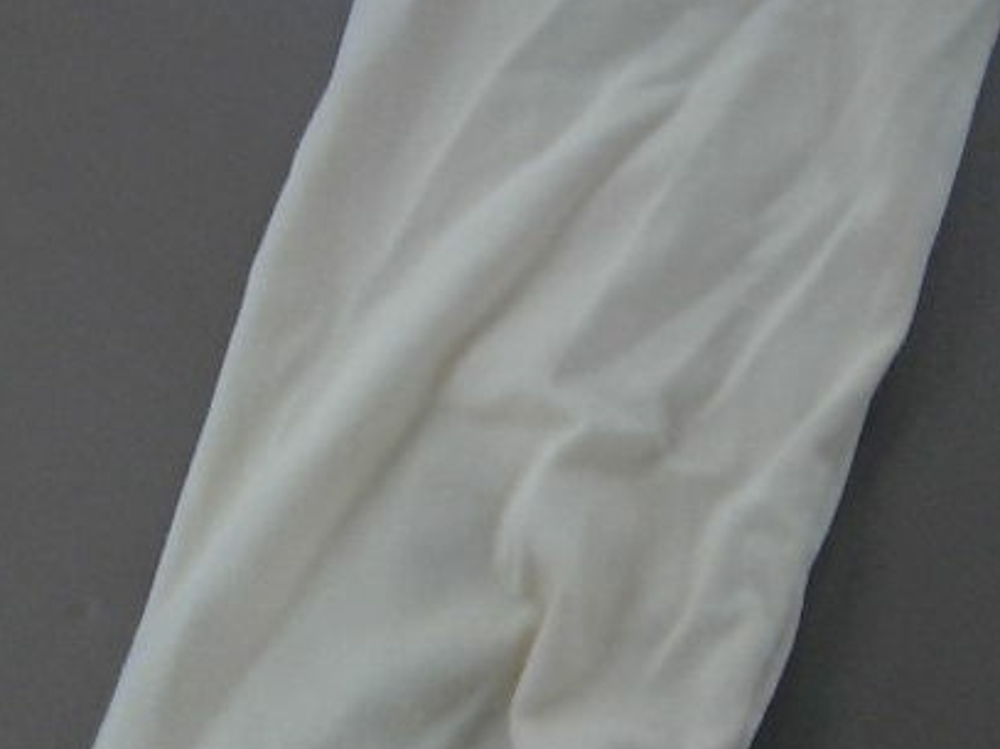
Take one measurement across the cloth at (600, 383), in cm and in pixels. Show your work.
Actual span ~ 10.3 cm
Edge pixels: (253, 266), (847, 466)
Span in the image = sqrt((847 - 253)**2 + (466 - 266)**2) = 627 px
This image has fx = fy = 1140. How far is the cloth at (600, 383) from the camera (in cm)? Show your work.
Distance = focal length * actual span / span in the image = 1140 * 10.3 / 627 = 18.7 cm
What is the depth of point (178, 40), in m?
0.217
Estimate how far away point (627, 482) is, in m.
0.178
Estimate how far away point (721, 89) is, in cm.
20.3
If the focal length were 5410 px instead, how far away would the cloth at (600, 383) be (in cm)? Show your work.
Distance = focal length * actual span / span in the image = 5410 * 10.3 / 627 = 88.9 cm
